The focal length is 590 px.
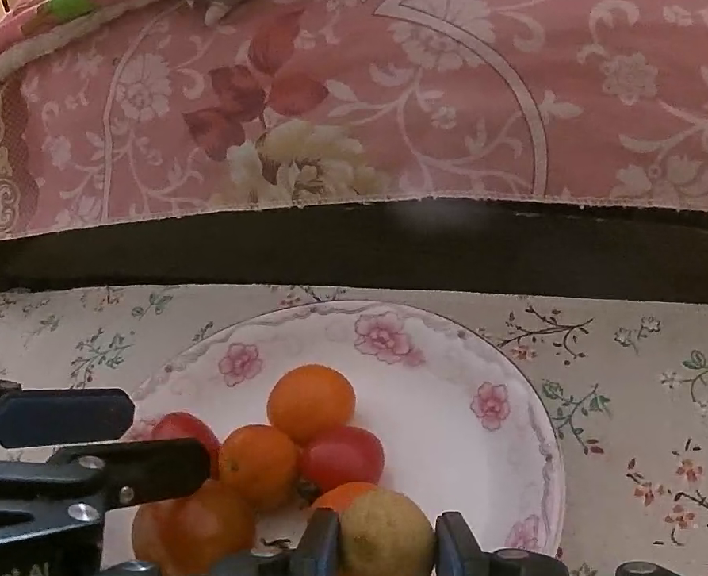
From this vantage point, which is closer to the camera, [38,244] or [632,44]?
[632,44]

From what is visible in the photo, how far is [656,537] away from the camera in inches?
6.07

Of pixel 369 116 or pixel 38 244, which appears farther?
pixel 38 244

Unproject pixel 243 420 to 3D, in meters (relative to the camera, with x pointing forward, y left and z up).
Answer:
(0.220, 0.043, -0.050)

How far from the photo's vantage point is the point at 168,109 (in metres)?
0.268

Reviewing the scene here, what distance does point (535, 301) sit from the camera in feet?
0.808

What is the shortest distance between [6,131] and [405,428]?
0.300m

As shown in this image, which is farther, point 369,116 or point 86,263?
point 86,263

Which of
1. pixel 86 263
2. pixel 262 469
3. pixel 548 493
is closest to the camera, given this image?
pixel 548 493

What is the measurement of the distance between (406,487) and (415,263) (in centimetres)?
10.9

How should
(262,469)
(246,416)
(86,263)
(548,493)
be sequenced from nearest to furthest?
(548,493) < (262,469) < (246,416) < (86,263)

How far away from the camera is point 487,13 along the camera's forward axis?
0.671 feet

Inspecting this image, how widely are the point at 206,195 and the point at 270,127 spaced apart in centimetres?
4.9

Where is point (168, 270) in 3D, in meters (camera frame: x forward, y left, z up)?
(0.318, 0.103, 0.012)

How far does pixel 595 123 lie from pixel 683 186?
40mm

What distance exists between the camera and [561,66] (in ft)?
0.655

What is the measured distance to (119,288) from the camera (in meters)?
0.329

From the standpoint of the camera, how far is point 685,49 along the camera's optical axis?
0.583ft

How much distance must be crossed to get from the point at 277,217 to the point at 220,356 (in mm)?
75

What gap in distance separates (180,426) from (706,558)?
179 mm

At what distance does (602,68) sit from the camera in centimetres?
19.4

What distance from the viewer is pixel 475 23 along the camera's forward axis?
0.207 metres

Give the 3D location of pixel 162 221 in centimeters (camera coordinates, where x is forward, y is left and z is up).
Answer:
(29.7, 10.0, 3.7)
